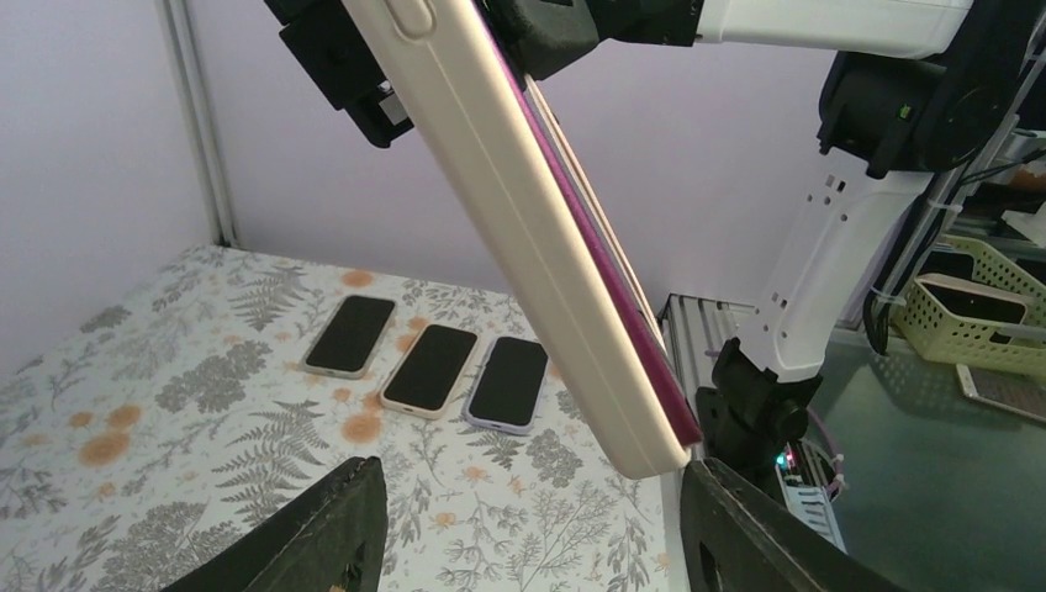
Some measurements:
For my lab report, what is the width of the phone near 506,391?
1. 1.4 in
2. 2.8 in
2
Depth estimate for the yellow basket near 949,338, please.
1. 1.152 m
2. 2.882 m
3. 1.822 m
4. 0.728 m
4
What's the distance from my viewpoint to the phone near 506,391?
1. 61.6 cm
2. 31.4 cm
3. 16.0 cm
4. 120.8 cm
1
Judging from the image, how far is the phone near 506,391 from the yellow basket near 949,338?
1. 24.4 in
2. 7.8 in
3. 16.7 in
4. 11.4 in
1
